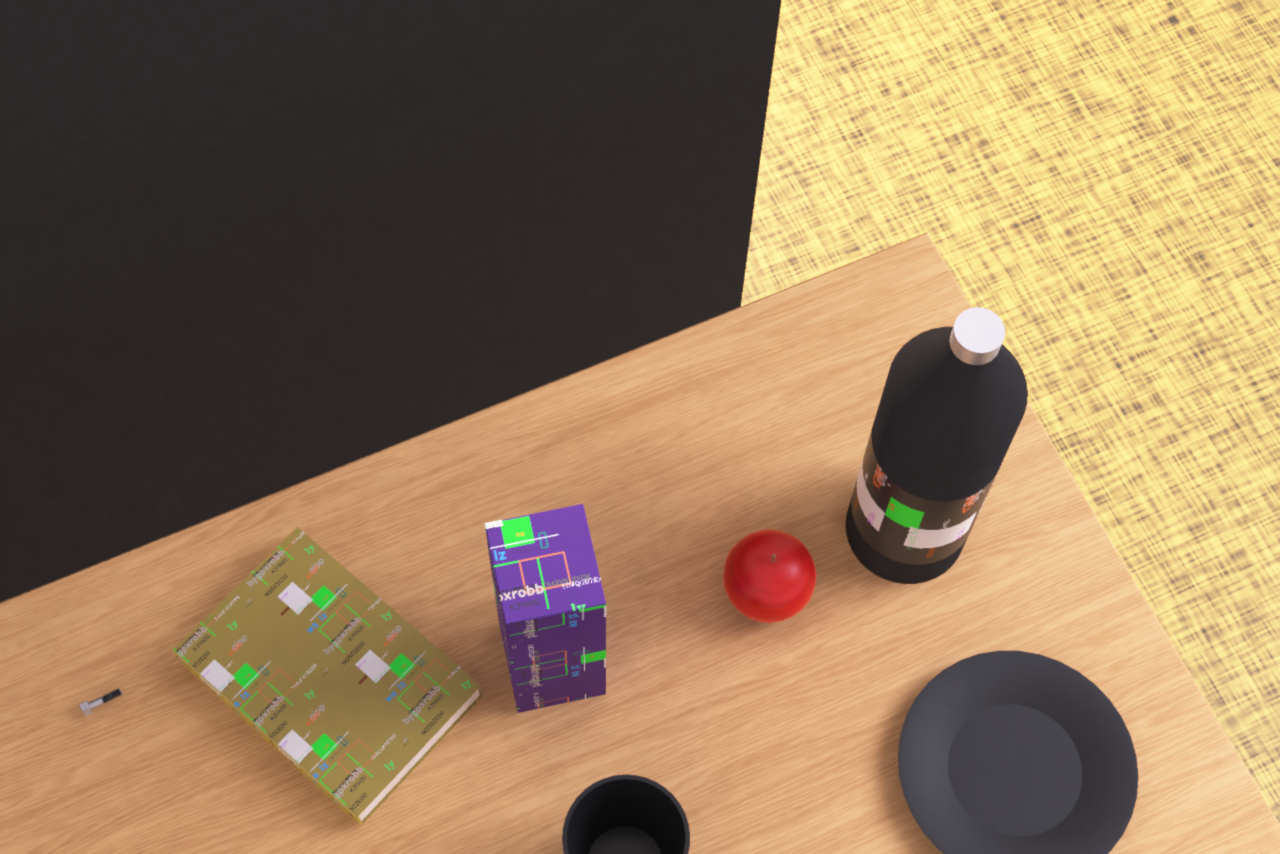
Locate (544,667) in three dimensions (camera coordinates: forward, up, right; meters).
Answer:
(1.287, -0.158, -0.063)

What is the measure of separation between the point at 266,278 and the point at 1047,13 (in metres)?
1.195

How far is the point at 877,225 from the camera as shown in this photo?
232.4cm

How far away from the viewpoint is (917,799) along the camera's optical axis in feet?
4.367

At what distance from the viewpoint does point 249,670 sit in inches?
53.15

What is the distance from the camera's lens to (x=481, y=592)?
1403mm

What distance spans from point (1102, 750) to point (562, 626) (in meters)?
0.403

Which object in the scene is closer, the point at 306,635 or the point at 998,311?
the point at 306,635

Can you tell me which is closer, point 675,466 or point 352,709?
point 352,709

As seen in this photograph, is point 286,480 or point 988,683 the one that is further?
point 286,480

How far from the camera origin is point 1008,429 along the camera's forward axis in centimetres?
120.3

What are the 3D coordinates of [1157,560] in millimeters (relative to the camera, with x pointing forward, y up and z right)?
(2151, -147, 570)

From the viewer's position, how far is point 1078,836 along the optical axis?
52.18 inches

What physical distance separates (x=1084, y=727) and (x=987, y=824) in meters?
0.098

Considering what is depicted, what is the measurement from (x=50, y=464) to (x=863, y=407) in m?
0.799

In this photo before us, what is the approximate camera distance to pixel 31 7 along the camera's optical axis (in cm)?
129.2

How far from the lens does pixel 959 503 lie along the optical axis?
4.193ft
